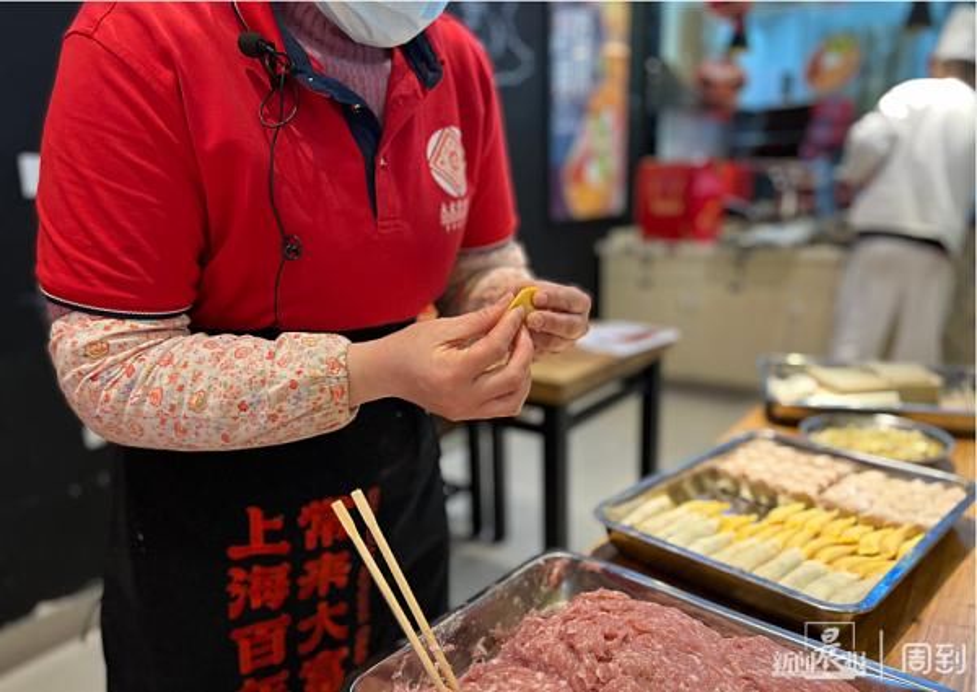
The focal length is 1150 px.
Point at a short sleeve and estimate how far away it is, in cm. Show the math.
Location: (116, 186)
Opposite edges: (96, 36), (129, 313)
Apparent size = √((129 − 96)² + (313 − 36)²) = 279 px
Real size ≈ 24.1 cm
Distance = focal length × real size / apparent size = 1150 × 24.1 / 279 = 99.3 cm
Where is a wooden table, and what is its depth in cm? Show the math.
Location: (556, 420)
Opposite edges: (473, 521), (666, 347)
Apparent size = √((666 − 473)² + (521 − 347)²) = 260 px
Real size ≈ 49.1 cm
Distance = focal length × real size / apparent size = 1150 × 49.1 / 260 = 217.2 cm
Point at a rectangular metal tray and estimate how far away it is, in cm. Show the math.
Location: (746, 580)
Opposite edges: (609, 534), (938, 541)
Apparent size = √((938 − 609)² + (541 − 534)²) = 329 px
Real size ≈ 33.6 cm
Distance = focal length × real size / apparent size = 1150 × 33.6 / 329 = 117.4 cm
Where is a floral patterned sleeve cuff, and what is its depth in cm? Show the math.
Location: (199, 381)
Opposite edges: (56, 368), (346, 398)
Apparent size = √((346 − 56)² + (398 − 368)²) = 292 px
Real size ≈ 25.4 cm
Distance = focal length × real size / apparent size = 1150 × 25.4 / 292 = 100.0 cm
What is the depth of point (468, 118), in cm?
126.2
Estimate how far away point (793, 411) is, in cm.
171.9
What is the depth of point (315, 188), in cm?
107.6
